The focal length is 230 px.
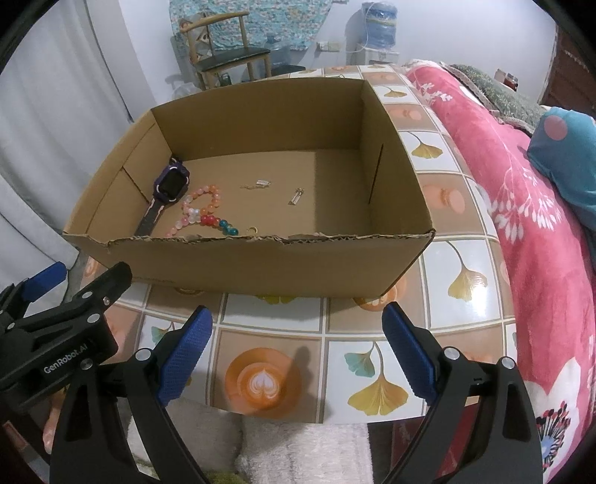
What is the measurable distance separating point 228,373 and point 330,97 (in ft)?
1.08

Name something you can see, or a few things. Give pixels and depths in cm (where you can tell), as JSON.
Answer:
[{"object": "pink floral blanket", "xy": [529, 231]}, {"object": "open cardboard box", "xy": [283, 261], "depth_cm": 14.0}, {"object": "purple watch", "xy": [171, 184], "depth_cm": 26.4}, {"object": "gold ring", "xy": [253, 231]}, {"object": "pink bead bracelet", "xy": [202, 200]}]

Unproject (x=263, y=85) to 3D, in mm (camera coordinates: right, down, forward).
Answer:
(-40, -200, 231)

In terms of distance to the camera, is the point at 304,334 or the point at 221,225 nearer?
the point at 304,334

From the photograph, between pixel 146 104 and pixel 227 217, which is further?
pixel 146 104

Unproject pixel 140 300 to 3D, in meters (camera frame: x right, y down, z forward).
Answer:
(-0.182, 0.062, 0.222)

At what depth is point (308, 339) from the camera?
0.20 meters

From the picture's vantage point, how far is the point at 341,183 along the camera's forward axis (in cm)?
27.9

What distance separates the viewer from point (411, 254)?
0.408 ft

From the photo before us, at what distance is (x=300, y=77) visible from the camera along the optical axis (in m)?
0.22

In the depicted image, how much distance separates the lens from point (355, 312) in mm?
206

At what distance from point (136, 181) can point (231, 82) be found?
1846 mm

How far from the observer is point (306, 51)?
4.390 feet

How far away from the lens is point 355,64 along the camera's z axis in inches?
54.10

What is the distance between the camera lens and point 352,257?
0.13m

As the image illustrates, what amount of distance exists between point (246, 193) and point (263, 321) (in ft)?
0.53

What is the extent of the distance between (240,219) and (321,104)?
0.18m

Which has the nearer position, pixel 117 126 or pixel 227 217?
pixel 227 217
